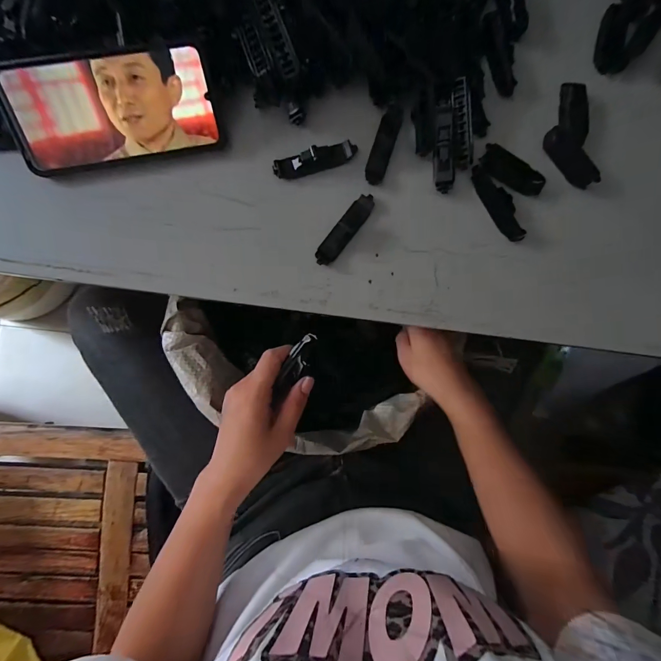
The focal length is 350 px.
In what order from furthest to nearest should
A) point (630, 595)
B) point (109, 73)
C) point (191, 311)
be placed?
1. point (630, 595)
2. point (191, 311)
3. point (109, 73)

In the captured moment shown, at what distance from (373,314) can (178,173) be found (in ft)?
0.72

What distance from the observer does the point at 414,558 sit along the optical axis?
334mm

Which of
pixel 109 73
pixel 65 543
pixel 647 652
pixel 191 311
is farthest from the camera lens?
pixel 65 543

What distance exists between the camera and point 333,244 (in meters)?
0.33

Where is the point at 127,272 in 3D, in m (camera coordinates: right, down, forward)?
(-0.187, -0.053, 0.319)

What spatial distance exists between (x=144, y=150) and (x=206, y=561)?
354 mm

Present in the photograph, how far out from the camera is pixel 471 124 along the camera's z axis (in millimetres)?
334

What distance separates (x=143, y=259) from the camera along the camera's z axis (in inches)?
12.61

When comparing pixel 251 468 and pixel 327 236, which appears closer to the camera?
pixel 251 468

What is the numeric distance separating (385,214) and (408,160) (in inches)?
2.22

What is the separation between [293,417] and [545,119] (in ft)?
1.25

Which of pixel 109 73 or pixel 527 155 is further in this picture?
pixel 527 155

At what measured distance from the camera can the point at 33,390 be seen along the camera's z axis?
923 mm

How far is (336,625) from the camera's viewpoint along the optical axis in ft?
0.73

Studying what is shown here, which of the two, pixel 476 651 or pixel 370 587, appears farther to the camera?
pixel 370 587

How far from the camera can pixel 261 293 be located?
1.067 feet

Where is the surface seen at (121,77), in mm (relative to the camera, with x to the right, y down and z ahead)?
(-170, -206, 283)

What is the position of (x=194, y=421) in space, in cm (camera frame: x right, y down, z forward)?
(-17.3, 11.6, 44.1)

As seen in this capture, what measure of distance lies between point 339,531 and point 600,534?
0.44m

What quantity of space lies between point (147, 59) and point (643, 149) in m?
0.48

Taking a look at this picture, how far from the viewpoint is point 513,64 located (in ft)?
1.14

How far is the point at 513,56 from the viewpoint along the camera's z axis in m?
0.35
